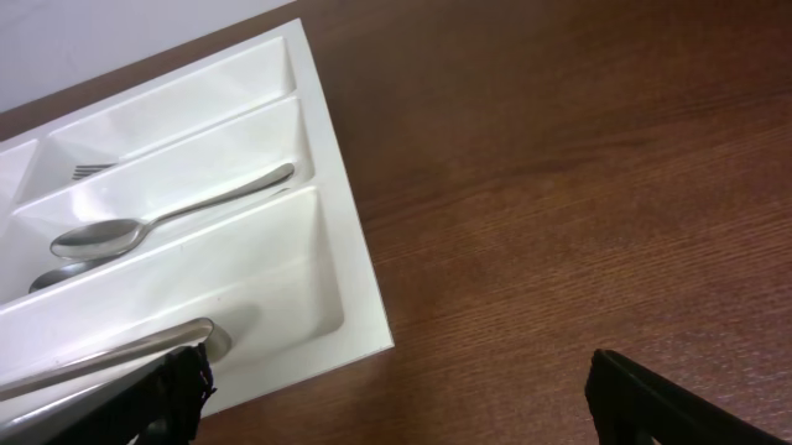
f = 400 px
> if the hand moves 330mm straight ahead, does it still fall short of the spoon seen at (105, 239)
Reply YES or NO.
NO
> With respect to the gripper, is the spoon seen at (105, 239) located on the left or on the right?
The answer is left.
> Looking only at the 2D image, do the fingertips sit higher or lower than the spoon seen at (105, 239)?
The fingertips are lower in the 2D image.
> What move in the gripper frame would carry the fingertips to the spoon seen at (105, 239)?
Shift 223mm left, 70mm down and 201mm forward.
